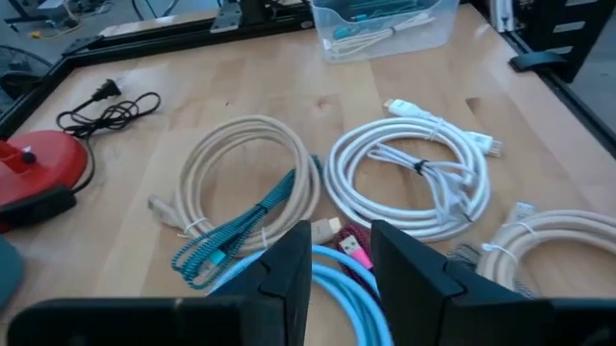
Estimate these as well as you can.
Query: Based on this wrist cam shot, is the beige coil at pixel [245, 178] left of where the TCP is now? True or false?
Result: true
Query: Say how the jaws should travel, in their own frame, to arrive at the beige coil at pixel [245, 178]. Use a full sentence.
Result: Move 7.9 cm to the left, 5.9 cm down and 21.1 cm forward.
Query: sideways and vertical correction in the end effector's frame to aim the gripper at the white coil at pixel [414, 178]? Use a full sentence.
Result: It's 8.7 cm to the right and 4.6 cm down in the gripper's frame.
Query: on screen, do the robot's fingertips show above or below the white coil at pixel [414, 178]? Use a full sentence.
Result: The robot's fingertips appear below the white coil at pixel [414, 178] in the picture.
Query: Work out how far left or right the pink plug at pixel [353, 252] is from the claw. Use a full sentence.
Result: The left/right displacement of the pink plug at pixel [353, 252] relative to the tool tip is 2.2 cm to the right.
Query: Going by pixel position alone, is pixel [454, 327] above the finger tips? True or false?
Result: False.
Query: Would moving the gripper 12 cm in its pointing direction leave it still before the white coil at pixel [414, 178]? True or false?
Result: true
